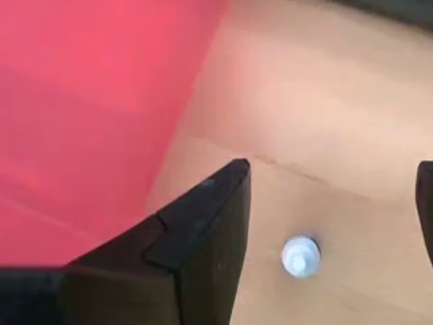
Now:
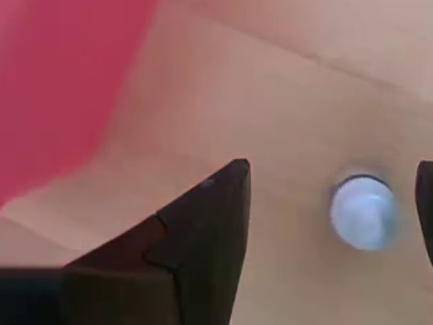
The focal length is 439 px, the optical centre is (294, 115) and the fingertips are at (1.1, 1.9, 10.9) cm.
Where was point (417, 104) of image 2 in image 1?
[338, 191]
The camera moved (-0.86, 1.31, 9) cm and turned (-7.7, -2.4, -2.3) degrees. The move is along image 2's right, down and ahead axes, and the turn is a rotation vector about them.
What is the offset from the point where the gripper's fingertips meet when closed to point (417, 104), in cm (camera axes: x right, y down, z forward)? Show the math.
Same point in image 1: (338, 191)
Lens distortion: small
Corrected for the turn = (338, 191) rotated by (7.7, 2.4, 2.3) degrees = (354, 134)
Disparity in x = 354 − 417 = -63 px
Pixels from centre = 354 − 294 = 60 px
Depth = (focal length × move right − pixels from centre × move ahead) / disparity = (439 × (-0.86) − 60 × 9) / (-63) = (-377.54 − 540) / (-63) = -917.54 / (-63) = 14.6 cm
Right of the camera = (x − centre x) × depth / focal length = (417 − 294) × 14.6 / 439 = 4.1 cm
Down from the camera = (y − centre y) × depth / focal length = (104 − 115) × 14.6 / 439 = -0.4 cm
Offset = (right, down, depth) − fingertips = (4.1, -0.4, 14.6) − (1.1, 1.9, 10.9) = (3.0, -2.3, 3.7) cm
Between the fingers? no
